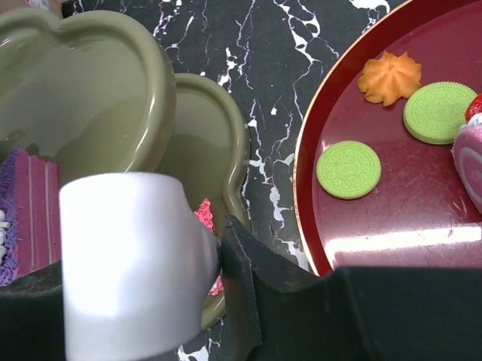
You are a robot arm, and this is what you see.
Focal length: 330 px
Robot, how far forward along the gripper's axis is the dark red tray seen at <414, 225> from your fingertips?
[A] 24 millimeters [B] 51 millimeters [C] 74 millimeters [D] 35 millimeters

[D]

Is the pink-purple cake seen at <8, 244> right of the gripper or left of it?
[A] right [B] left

[B]

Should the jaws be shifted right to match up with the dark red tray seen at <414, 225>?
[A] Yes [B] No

[A]

